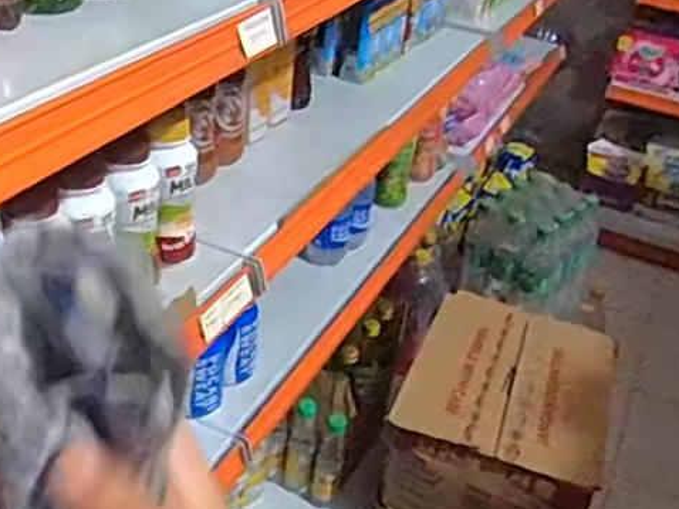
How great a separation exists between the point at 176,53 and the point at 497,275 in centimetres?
103.8

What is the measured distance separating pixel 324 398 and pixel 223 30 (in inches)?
31.54

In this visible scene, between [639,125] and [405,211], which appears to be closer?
[405,211]

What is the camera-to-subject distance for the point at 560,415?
1.238m

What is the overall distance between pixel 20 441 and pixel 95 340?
0.033 meters

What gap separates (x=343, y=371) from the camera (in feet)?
4.329

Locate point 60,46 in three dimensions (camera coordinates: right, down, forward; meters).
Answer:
(-0.205, -0.151, 0.601)

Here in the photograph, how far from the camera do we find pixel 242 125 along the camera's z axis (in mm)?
983

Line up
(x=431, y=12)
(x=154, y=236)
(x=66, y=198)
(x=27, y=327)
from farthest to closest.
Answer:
(x=431, y=12)
(x=154, y=236)
(x=66, y=198)
(x=27, y=327)

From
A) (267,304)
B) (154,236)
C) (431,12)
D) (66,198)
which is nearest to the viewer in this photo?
(66,198)

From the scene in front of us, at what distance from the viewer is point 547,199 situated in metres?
1.577

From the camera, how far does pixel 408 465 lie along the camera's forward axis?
47.92 inches

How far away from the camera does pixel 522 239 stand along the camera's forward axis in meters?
1.468

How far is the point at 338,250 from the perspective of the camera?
1.298m

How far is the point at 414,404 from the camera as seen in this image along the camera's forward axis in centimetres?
118.8

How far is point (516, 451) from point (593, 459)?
13.2cm

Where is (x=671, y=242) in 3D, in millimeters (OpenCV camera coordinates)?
(940, -30, 2360)

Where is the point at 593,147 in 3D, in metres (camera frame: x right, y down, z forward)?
(0.733, -0.306, 2.423)

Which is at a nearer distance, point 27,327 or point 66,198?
point 27,327

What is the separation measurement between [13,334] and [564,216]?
4.793 feet

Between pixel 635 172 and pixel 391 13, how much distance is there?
132.8 centimetres

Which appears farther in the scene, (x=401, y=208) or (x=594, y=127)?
(x=594, y=127)

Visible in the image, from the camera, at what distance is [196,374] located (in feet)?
3.051
